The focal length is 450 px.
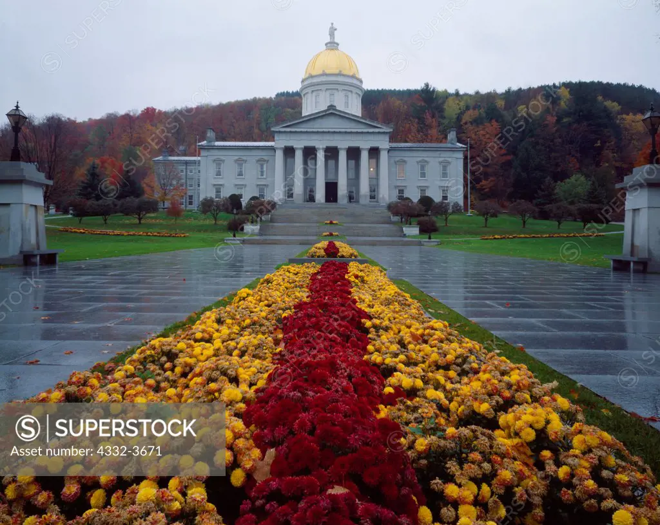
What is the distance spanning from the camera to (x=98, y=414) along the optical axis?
248 centimetres

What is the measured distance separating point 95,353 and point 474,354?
3675mm

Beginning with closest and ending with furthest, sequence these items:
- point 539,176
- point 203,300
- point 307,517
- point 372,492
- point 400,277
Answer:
point 307,517
point 372,492
point 203,300
point 400,277
point 539,176

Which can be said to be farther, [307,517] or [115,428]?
[115,428]

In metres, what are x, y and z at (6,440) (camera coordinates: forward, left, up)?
(2.24, 1.60, -0.88)

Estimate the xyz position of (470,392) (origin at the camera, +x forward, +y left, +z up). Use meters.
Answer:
(2.86, -0.88, -0.82)

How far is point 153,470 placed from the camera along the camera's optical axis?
202 centimetres

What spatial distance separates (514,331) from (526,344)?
0.65 meters

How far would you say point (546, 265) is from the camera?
16688 mm

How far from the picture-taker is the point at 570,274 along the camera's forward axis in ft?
44.1

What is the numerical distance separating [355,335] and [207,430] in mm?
2285

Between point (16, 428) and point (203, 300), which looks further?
point (203, 300)

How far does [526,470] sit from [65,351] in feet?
14.4

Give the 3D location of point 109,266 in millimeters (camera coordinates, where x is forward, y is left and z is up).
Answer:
(14453, 7011, -123)

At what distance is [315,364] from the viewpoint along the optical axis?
3.09m

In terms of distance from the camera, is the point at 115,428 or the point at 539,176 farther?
the point at 539,176

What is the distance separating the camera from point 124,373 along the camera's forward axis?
3.42 meters

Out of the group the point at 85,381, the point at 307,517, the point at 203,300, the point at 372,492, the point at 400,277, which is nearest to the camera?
the point at 307,517

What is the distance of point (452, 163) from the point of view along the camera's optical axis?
63625 mm

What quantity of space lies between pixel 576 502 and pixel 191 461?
1.74 meters

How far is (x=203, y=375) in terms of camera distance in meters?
3.22

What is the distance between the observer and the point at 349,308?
5277 millimetres

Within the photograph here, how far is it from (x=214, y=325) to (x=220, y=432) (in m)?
2.64
